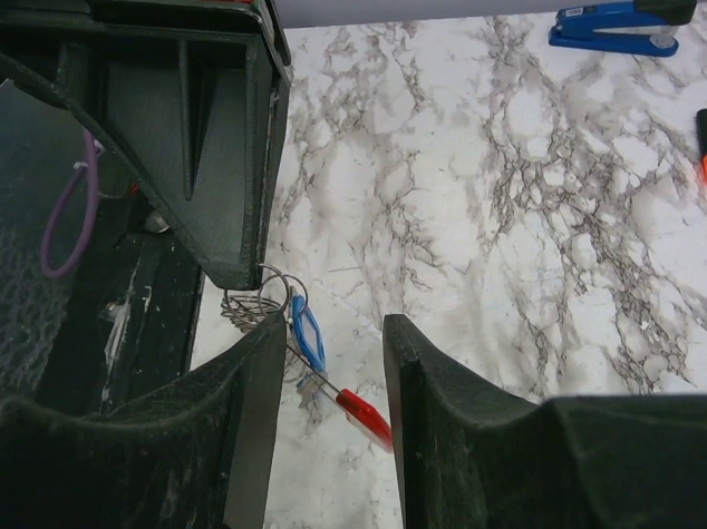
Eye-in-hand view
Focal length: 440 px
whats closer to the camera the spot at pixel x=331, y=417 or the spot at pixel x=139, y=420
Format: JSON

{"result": "spot at pixel x=139, y=420"}

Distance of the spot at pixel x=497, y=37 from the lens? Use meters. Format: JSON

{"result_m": 0.582}

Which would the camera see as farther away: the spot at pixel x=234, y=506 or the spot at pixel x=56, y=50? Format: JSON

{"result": "spot at pixel x=56, y=50"}

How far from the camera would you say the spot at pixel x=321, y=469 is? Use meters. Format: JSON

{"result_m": 0.337}

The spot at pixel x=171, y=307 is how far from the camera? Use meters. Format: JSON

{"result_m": 0.413}

